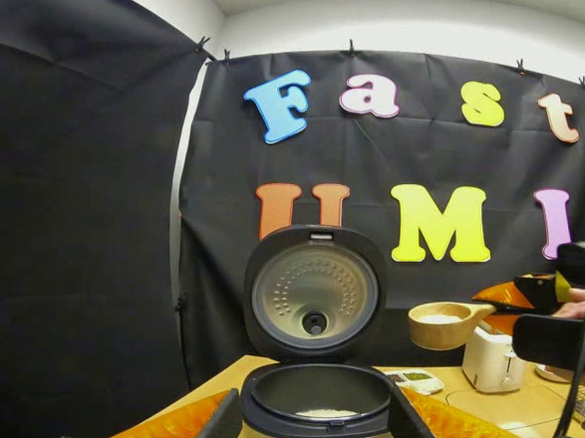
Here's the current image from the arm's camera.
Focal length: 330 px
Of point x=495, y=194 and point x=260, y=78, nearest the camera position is point x=495, y=194.
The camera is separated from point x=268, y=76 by 1228 millimetres.
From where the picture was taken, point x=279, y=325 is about 453 millimetres away.
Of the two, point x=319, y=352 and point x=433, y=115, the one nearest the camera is point x=319, y=352.
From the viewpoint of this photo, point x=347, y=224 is 1011 millimetres away.
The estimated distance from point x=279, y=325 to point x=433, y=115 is 973 millimetres.
